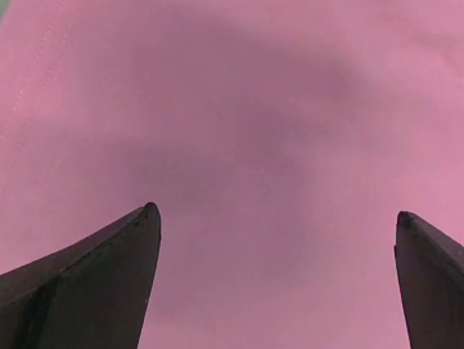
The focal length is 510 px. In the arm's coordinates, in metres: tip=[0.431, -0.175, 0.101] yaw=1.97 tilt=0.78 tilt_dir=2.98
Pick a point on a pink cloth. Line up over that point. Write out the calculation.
Pink cloth: pixel (291, 47)
Going straight down, the gripper lands at: (194, 158)
Gap right in the image ≈ 0.045 m
Gap up in the image ≈ 0.048 m
Image right, in the arm's axes = (cos(yaw), sin(yaw)) = (cos(1.97), sin(1.97)) = (-0.389, 0.921)
Image up, in the arm's axes = (-sin(yaw), cos(yaw)) = (-0.921, -0.389)
Move = gap right * image right + gap up * image up = 0.045 * (-0.389, 0.921) + 0.048 * (-0.921, -0.389) = (-0.062, 0.023) m
Goal = tip + move = (0.431, -0.175) + (-0.062, 0.023) = (0.369, -0.152) m
Distance to move = sqrt((-0.062)^2 + 0.023^2) = 0.066 m
Lined up to begin with (within 0.02 m)? 0.066 >= 0.02, so no
